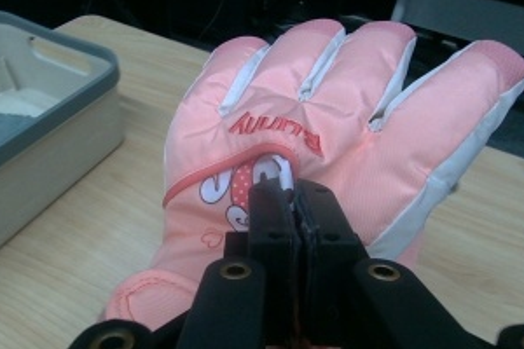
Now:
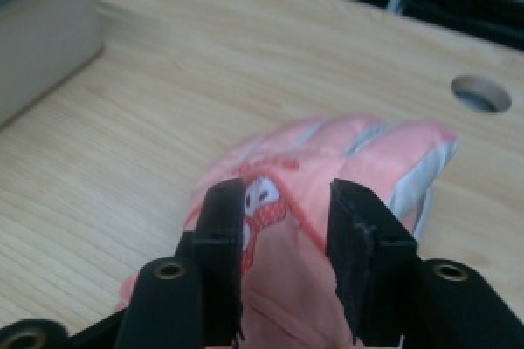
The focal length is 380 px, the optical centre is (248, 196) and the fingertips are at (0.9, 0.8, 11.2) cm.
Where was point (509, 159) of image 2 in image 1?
[453, 237]
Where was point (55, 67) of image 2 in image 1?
[86, 160]
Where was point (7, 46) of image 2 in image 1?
[54, 151]
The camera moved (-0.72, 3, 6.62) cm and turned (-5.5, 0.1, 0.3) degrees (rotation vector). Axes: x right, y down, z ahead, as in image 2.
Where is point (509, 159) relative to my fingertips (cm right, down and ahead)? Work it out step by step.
Same point in image 1: (453, 237)
Lens distortion: small
Corrected for the turn = (453, 237) rotated by (5.5, -0.1, -0.3) degrees = (451, 199)
Disparity in x = 451 - 509 = -58 px
Pixels from centre = 451 - 248 = 203 px
Depth = (focal length * move right - pixels from centre * move ahead) / disparity = (380 * (-0.72) - 203 * 6.62) / (-58) = (-273.6 - 1343.86) / (-58) = -1617.46 / (-58) = 27.9 cm
Right of the camera ~ 19.4 cm
Down from the camera ~ -2.7 cm
From the fingertips = (right, down, depth) - fingertips = (19.4, -2.7, 27.9) - (0.9, 0.8, 11.2) = (18.5, -3.5, 16.7) cm
Between the fingers? no
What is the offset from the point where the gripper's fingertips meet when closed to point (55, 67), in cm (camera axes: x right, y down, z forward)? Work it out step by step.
Same point in image 1: (86, 160)
Lens distortion: small
Corrected for the turn = (86, 160) rotated by (5.5, -0.1, -0.3) degrees = (83, 124)
Disparity in y = 124 - 67 = 57 px
Pixels from centre = 124 - 196 = -72 px
Depth = (focal length * move down - pixels from centre * move ahead) / disparity = (380 * 3 - (-72) * 6.62) / 57 = (1140 - (-476.64)) / 57 = 1616.64 / 57 = 28.4 cm
Right of the camera ~ -14.6 cm
Down from the camera ~ -9.8 cm
From the fingertips = (right, down, depth) - fingertips = (-14.6, -9.8, 28.4) - (0.9, 0.8, 11.2) = (-15.5, -10.6, 17.2) cm
Between the fingers? no
